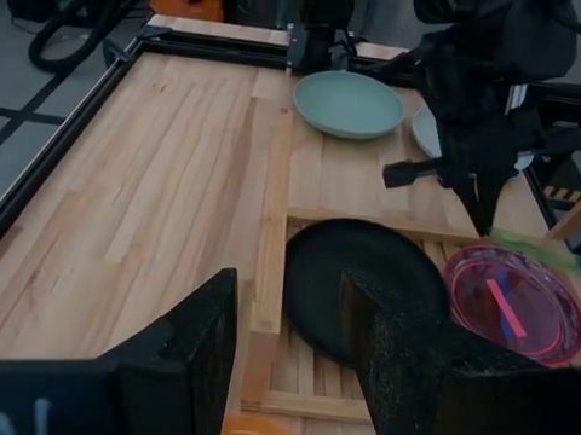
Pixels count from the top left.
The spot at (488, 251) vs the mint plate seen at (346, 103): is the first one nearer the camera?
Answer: yes
